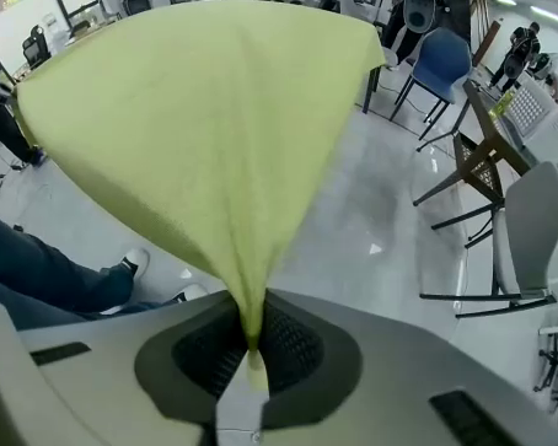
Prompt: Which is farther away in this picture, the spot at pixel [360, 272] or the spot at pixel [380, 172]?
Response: Looking at the spot at pixel [360, 272] and the spot at pixel [380, 172], the one further back is the spot at pixel [380, 172].

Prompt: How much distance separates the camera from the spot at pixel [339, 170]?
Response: The z-distance from the camera to the spot at pixel [339, 170] is 1187 mm.

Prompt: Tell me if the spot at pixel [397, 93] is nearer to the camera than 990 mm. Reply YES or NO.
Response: NO.

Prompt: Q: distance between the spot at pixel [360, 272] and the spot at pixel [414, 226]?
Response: In the real scene, the spot at pixel [360, 272] and the spot at pixel [414, 226] are separated by 509 mm, point to point.

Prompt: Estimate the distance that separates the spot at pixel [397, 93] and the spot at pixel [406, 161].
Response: As the crow flies, the spot at pixel [397, 93] to the spot at pixel [406, 161] is 1061 mm.

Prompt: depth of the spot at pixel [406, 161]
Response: The range from the camera to the spot at pixel [406, 161] is 1282 mm.

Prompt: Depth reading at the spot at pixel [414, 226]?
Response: The camera is separated from the spot at pixel [414, 226] by 1101 mm.

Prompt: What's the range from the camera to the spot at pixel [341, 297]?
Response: In this image, the depth of the spot at pixel [341, 297] is roughly 931 mm.

